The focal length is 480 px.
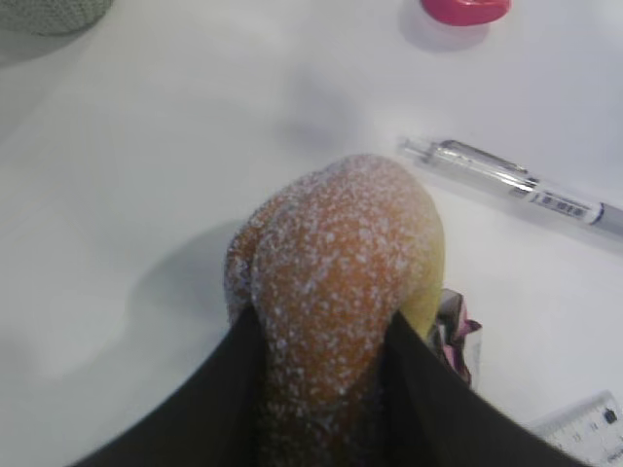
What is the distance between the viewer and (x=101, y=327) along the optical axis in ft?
0.647

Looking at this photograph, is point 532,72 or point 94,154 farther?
point 532,72

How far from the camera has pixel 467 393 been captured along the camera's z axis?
3.22 inches

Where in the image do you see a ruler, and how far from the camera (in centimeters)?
(590, 428), 21.1 centimeters

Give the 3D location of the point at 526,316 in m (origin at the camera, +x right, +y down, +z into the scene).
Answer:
(0.096, 0.044, 0.216)

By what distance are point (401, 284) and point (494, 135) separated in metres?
0.152

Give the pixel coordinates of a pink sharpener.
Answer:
(464, 7)

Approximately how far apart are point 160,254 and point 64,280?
3.9 centimetres

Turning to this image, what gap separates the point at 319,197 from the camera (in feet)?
0.368

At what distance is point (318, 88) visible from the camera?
22.4 cm

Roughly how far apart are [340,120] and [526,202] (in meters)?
0.095

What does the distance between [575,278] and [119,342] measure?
203mm

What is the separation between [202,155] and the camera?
0.696ft

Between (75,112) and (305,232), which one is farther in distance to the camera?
(75,112)

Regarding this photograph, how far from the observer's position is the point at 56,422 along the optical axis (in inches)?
7.50

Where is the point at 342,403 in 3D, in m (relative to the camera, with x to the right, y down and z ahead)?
(0.006, 0.037, 0.095)

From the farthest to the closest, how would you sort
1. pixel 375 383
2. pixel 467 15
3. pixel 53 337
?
pixel 467 15
pixel 53 337
pixel 375 383

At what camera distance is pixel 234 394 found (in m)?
0.080

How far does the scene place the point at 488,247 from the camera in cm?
22.0

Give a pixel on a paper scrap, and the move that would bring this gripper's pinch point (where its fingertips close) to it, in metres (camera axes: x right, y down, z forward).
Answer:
(456, 330), offset (0.054, 0.013, 0.070)
